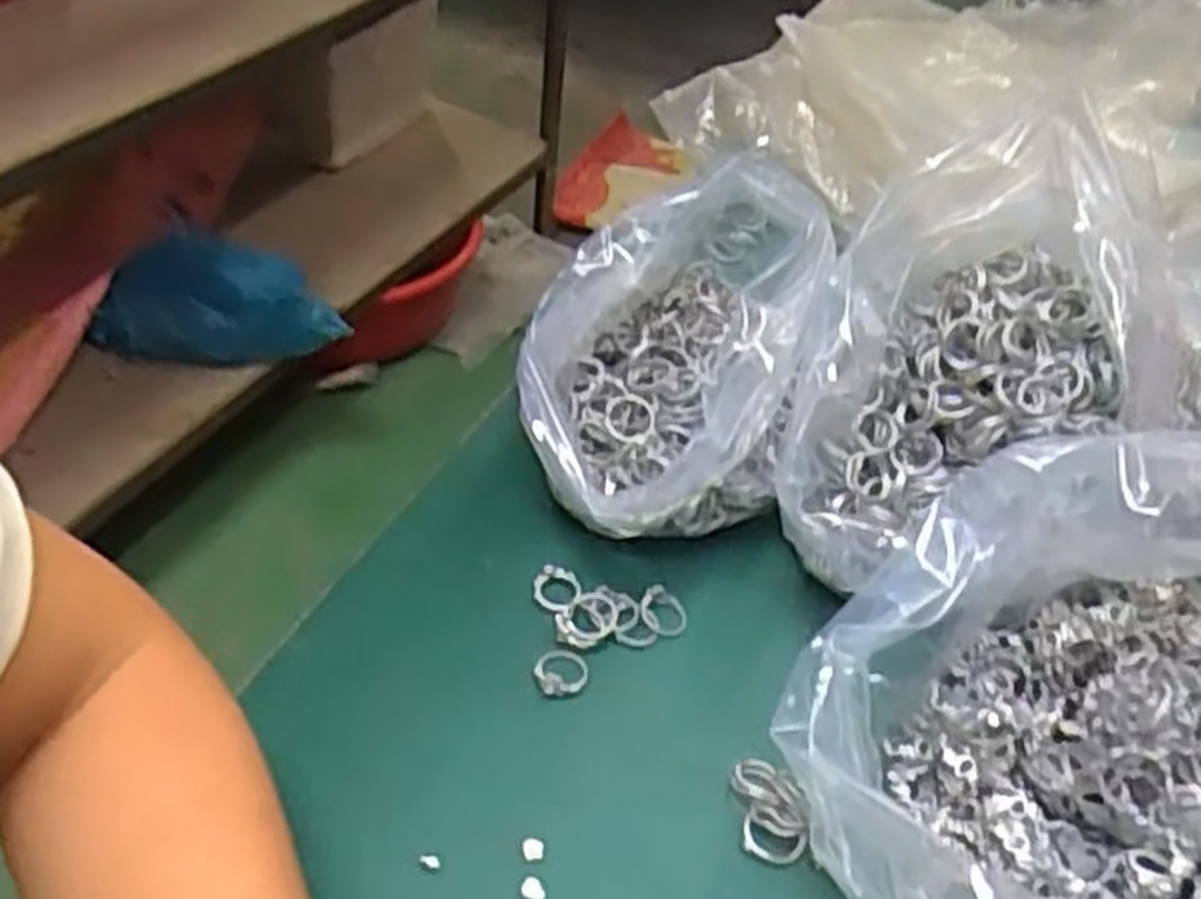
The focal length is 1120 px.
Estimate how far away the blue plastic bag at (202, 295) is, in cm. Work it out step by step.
Opposite edges: (102, 300), (351, 332)
Physical size ~ 29.5 cm
Size in pixels = sqrt((351 - 102)**2 + (332 - 300)**2) = 251 px
Depth = focal length * physical size / size in pixels = 1120 * 29.5 / 251 = 131.6 cm
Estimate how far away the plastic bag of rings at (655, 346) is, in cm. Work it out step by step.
Opposite edges: (698, 175), (698, 536)
Physical size ~ 15.6 cm
Size in pixels = 536 - 175 = 361 px
Depth = focal length * physical size / size in pixels = 1120 * 15.6 / 361 = 48.4 cm
